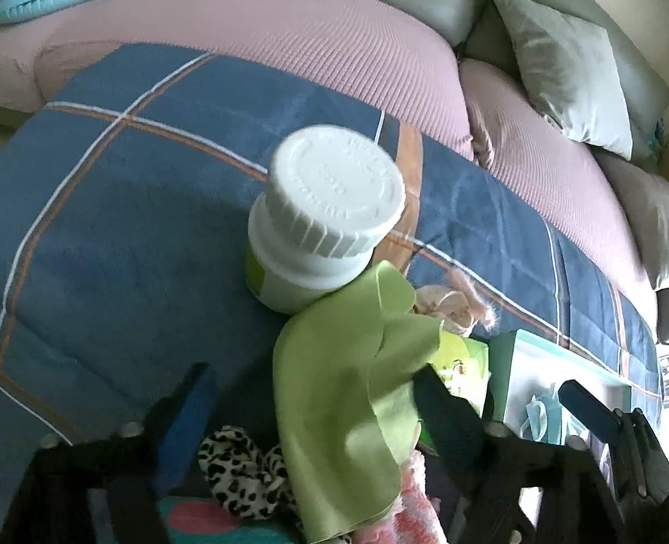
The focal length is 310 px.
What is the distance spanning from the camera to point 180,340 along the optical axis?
14.8cm

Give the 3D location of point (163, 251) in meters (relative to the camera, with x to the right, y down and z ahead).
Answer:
(-0.099, -0.013, 0.160)

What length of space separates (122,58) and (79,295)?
0.278 metres

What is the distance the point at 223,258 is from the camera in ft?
0.565

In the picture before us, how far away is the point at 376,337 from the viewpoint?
119 millimetres

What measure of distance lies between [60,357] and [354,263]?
0.170 m

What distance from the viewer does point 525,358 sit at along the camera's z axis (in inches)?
8.52

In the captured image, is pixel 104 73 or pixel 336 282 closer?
pixel 336 282

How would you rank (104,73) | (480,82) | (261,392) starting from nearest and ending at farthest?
(261,392) → (104,73) → (480,82)

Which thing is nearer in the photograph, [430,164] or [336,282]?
[336,282]

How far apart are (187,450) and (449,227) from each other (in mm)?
233

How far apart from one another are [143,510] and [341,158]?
0.392 ft

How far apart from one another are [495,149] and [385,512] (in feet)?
1.495

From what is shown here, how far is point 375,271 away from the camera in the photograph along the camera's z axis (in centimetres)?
14.3

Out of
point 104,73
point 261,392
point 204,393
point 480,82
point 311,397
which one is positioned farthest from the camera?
point 480,82

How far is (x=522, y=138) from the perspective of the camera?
40.8cm

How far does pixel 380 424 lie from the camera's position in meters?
0.111

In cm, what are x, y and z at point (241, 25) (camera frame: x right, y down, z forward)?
(-11.5, -33.1, 30.0)

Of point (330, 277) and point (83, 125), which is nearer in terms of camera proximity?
point (330, 277)

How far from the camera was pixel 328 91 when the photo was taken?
10.68 inches

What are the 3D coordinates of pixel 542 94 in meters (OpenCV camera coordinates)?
(0.466, -0.393, 0.481)

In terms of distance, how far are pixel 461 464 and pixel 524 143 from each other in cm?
50.7

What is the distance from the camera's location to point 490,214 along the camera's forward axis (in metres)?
0.269
